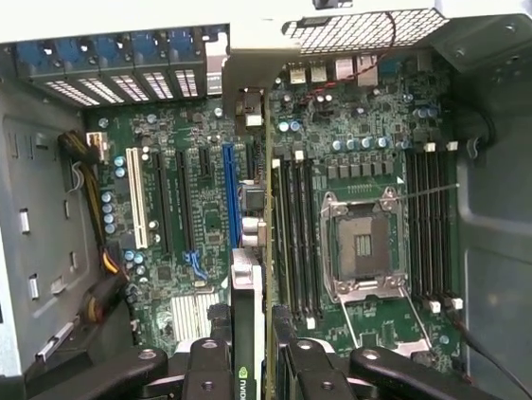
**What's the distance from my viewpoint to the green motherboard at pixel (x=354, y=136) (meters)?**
Approximately 0.333 meters.

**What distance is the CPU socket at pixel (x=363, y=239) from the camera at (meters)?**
Approximately 0.341 meters.

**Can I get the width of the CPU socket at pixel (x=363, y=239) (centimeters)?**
Approximately 7.8 centimeters.

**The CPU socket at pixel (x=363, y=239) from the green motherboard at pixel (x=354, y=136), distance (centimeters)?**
Approximately 9.4 centimeters.

